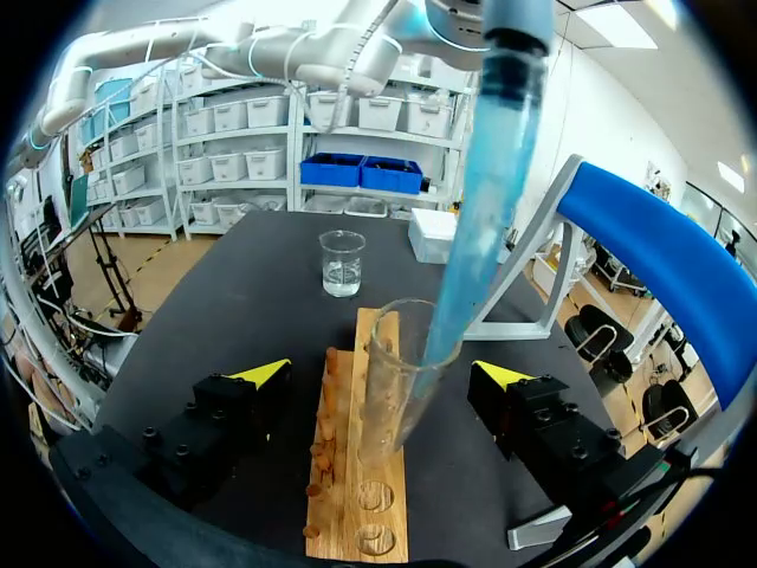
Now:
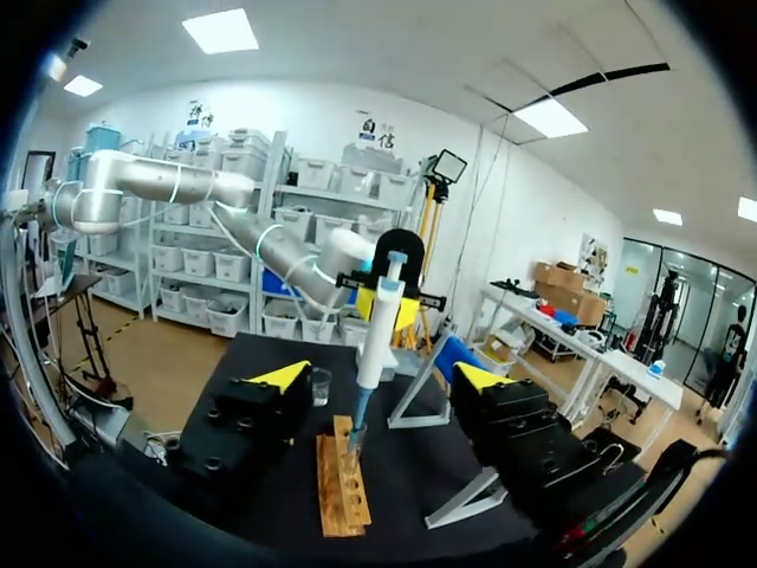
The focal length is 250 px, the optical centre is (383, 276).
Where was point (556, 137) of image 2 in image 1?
[623, 48]
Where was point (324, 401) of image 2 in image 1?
[354, 289]
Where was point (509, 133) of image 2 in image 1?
[571, 34]
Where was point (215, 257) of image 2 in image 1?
[246, 157]
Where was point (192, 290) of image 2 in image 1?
[224, 198]
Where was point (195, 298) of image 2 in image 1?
[228, 205]
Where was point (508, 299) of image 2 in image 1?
hidden
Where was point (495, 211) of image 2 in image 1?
[560, 112]
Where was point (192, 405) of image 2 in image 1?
hidden
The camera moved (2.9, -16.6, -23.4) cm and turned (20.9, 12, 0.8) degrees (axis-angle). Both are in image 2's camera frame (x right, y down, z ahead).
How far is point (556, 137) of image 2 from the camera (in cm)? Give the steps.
In image 1: (623, 48)
Lens distortion: too large to triangulate
Depth by eye ≈ 197.8 cm
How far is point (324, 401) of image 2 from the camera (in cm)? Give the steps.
In image 1: (354, 289)
Lens distortion: too large to triangulate
Depth by eye ≈ 56.1 cm
